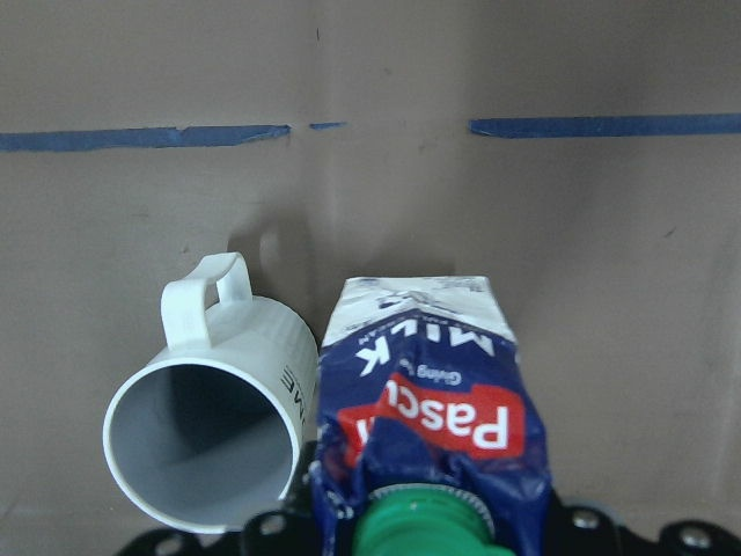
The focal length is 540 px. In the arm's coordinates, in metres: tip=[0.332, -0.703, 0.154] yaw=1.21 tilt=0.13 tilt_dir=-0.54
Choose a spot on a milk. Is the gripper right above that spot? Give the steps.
Milk: at (430, 416)
Spot straight below the gripper: (400, 321)
Offset right in the picture ≈ 0.004 m
Offset up in the picture ≈ 0.027 m (as if seen from straight overhead; perspective puts the point's pixel below the landing spot)
Picture right, in the arm's axes = (cos(yaw), sin(yaw)) = (cos(1.21), sin(1.21)) = (0.353, 0.936)
Picture up, in the arm's axes = (-sin(yaw), cos(yaw)) = (-0.936, 0.353)
Move = offset right × picture right + offset up × picture up = 0.004 × (0.353, 0.936) + 0.027 × (-0.936, 0.353) = (-0.024, 0.013) m
Goal = tip + move = (0.332, -0.703) + (-0.024, 0.013) = (0.308, -0.690) m
Length of the move = √((-0.024)² + 0.013²) = 0.027 m
Lined up (within 0.02 m)? 0.027 ≥ 0.02, so no
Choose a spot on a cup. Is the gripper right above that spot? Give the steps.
Cup: at (210, 434)
Spot straight below the gripper: (400, 321)
Offset right in the picture ≈ -0.104 m
Offset up in the picture ≈ -0.052 m
Picture right, in the arm's axes = (cos(yaw), sin(yaw)) = (cos(1.21), sin(1.21)) = (0.353, 0.936)
Picture up, in the arm's axes = (-sin(yaw), cos(yaw)) = (-0.936, 0.353)
Move = offset right × picture right + offset up × picture up = -0.104 × (0.353, 0.936) + (-0.052) × (-0.936, 0.353) = (0.012, -0.116) m
Goal = tip + move = (0.332, -0.703) + (0.012, -0.116) = (0.344, -0.819) m
Length of the move = √(0.012² + (-0.116)²) = 0.117 m
Lined up (within 0.02 m)? 0.117 ≥ 0.02, so no
